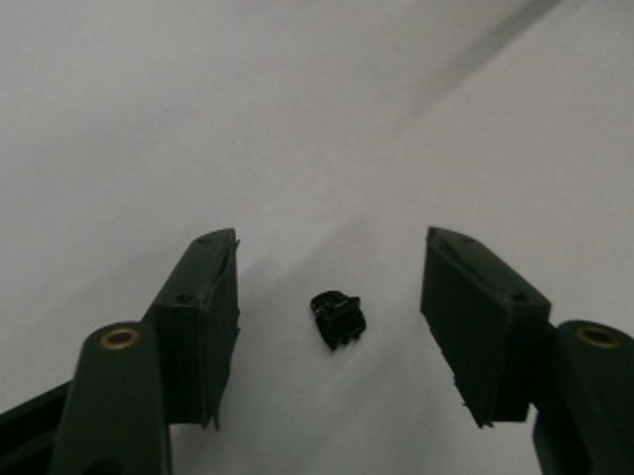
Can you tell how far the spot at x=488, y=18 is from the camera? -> Around 19.6 centimetres.
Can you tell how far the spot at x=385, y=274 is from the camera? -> Around 13.0 centimetres.
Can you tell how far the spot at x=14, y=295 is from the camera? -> Around 10.7 centimetres.
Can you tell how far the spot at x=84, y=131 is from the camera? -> Around 13.2 centimetres.
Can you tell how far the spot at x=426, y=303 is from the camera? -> Around 9.8 centimetres.
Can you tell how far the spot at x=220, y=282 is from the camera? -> Around 7.7 centimetres.
